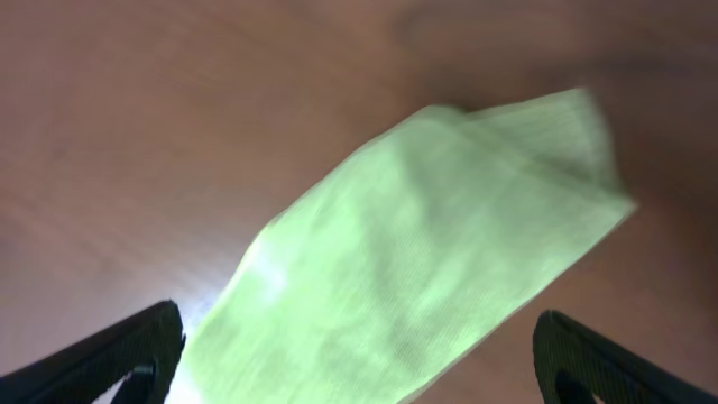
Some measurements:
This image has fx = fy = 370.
I'm checking: the spot at pixel (358, 183) further than 40 cm from the camera?
A: Yes
B: No
-> B
need distance the spot at pixel (573, 152) to the spot at pixel (358, 183)
A: 7.6 cm
B: 14.3 cm
-> B
how far away is the spot at pixel (573, 152) from the camera in this shot
A: 41.4 cm
B: 23.7 cm
-> B
